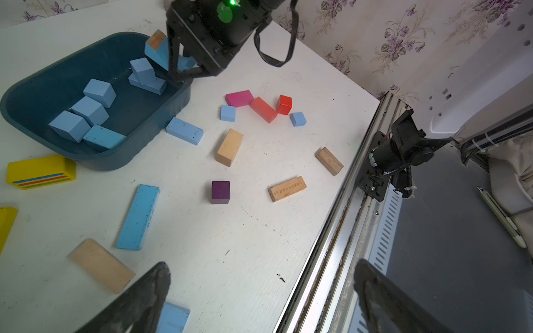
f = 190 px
[request] how far forward along the tool axis is the small cube at column 98, row 90 relative to the finger tips
[A] 45.5 inches
[B] 22.3 inches
[C] 10.9 inches
[D] 93.1 inches
[reply] C
[request] quick check: the blue brick at column 180, row 128 left or right of the tool tip
[A] right
[B] left
[reply] B
[request] gripper has to go right for the plain wood block at column 100, row 264?
[A] Yes
[B] No
[reply] B
[request] Relative to the gripper, is the blue block at column 141, row 209 on the left?
[A] No
[B] Yes
[reply] B
[request] How much should the hand move in the plane normal to the approach direction to point right at the small cube at column 98, row 90?
[A] 11.1 inches left; 1.9 inches down
[B] 11.1 inches right; 1.9 inches down
[C] 11.1 inches left; 1.9 inches up
[D] 11.1 inches right; 1.9 inches up
[reply] C
